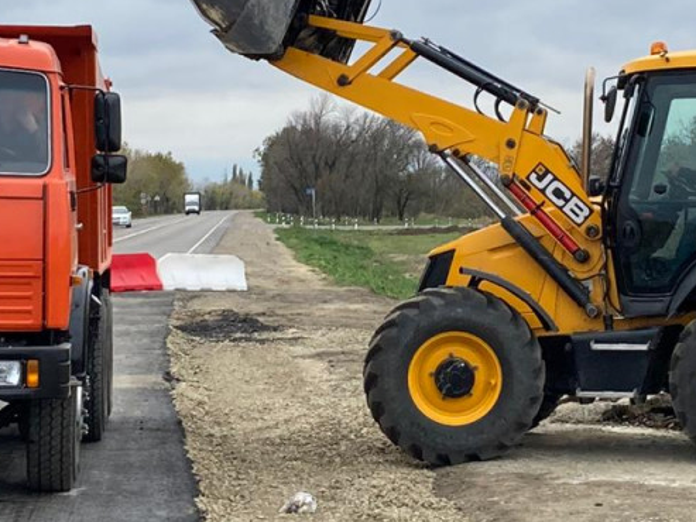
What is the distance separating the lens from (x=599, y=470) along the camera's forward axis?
30.1ft

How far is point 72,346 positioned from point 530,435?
3.85 metres

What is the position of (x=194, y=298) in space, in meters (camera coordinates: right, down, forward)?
(-2.81, 0.68, 27.06)

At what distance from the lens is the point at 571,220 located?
388 inches

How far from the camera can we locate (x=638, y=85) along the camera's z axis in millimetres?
9579

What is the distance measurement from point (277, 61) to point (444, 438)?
2855mm

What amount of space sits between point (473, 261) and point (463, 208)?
59771mm

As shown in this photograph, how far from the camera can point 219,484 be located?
9.31 meters

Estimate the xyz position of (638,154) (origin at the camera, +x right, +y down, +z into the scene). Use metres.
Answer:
(1.93, -0.71, 9.62)

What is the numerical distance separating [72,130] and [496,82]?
2.89 meters

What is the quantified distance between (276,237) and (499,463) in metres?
55.3

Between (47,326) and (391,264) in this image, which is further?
(391,264)

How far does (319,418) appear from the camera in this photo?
40.0 ft

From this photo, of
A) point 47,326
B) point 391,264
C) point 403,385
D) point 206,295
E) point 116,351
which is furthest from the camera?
point 391,264

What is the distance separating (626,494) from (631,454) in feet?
5.53

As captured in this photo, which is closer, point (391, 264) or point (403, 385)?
point (403, 385)

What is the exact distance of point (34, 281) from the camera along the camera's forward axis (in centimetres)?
800

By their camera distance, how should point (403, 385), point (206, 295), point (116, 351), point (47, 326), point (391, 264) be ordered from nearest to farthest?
1. point (47, 326)
2. point (403, 385)
3. point (116, 351)
4. point (206, 295)
5. point (391, 264)

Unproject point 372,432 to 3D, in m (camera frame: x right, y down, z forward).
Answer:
(0.19, 1.33, 11.37)

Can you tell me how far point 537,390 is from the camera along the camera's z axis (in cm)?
954

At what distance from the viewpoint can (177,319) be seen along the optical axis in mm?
22642

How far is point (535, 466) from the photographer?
941cm

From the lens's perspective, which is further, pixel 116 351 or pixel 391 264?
pixel 391 264
